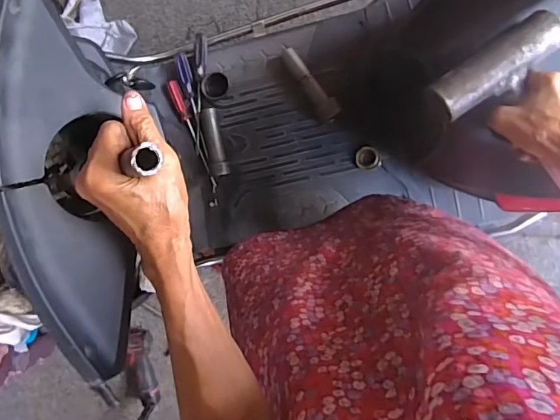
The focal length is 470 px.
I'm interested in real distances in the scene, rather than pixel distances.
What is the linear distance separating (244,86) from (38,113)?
1.878ft

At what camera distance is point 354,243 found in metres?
0.634

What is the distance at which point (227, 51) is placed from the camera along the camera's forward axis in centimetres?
89.0

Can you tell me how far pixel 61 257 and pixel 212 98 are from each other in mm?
580

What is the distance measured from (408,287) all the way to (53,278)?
0.302 metres

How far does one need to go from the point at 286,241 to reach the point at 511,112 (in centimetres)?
36.7

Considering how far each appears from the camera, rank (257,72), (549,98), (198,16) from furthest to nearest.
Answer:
1. (198,16)
2. (257,72)
3. (549,98)

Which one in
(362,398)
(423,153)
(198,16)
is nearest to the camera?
(362,398)

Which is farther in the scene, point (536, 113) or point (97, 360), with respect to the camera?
point (536, 113)

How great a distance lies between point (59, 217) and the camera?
1.223 ft

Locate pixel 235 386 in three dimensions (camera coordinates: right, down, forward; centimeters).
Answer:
(-3.7, 13.0, 38.0)

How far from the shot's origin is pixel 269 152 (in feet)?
2.973

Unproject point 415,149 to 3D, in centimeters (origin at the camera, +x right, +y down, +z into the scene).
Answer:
(16.8, -8.1, 62.7)

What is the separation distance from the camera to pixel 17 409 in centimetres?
135.6

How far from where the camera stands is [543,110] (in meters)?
0.479

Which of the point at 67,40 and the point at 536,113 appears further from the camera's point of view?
the point at 536,113

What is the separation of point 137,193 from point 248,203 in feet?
1.950

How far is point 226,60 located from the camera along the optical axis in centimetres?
88.6

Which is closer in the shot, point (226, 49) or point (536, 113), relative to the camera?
point (536, 113)

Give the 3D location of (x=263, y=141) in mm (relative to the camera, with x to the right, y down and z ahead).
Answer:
(-35, -134, 905)

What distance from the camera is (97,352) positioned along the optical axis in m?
0.386

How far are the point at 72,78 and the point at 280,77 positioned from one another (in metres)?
0.551

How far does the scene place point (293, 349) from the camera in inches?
17.35
